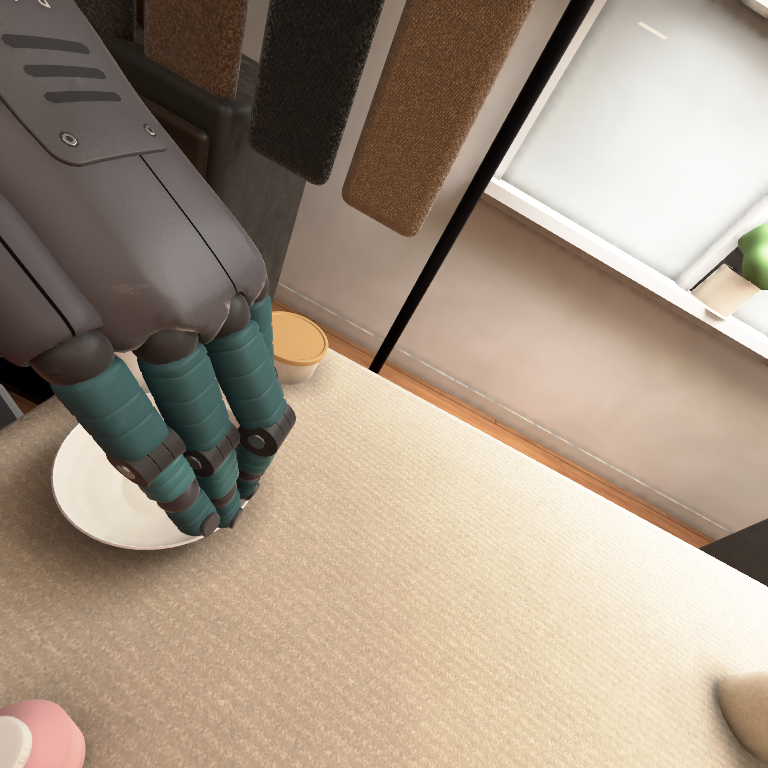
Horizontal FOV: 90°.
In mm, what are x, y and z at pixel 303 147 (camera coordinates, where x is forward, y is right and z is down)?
(693, -145, -426)

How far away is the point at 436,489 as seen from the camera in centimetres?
56.7

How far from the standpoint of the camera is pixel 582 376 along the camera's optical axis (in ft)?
5.952

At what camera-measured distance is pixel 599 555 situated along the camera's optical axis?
0.613 m

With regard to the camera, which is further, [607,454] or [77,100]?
[607,454]

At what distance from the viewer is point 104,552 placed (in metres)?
0.353

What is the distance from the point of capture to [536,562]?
55.2 cm

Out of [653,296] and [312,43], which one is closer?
[312,43]

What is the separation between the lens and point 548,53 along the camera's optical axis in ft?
1.798

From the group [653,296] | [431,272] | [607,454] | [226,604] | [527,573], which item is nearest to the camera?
[226,604]

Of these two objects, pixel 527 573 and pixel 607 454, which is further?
pixel 607 454

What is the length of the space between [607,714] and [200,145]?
3.432 feet

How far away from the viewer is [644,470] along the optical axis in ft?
6.667

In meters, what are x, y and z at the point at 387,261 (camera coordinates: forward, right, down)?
(1.738, 0.016, -0.553)

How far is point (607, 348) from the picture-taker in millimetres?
1705

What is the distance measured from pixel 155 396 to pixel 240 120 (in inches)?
31.99

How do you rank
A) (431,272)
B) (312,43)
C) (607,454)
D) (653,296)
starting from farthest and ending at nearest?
(607,454), (653,296), (431,272), (312,43)

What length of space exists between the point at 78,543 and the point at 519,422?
1968 mm

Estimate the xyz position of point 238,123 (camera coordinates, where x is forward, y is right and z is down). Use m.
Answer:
(0.716, -0.271, -0.485)

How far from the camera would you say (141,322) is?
9.1 cm

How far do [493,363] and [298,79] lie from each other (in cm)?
149.0

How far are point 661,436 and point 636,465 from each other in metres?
0.223

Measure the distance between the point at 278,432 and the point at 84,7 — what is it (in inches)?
37.86
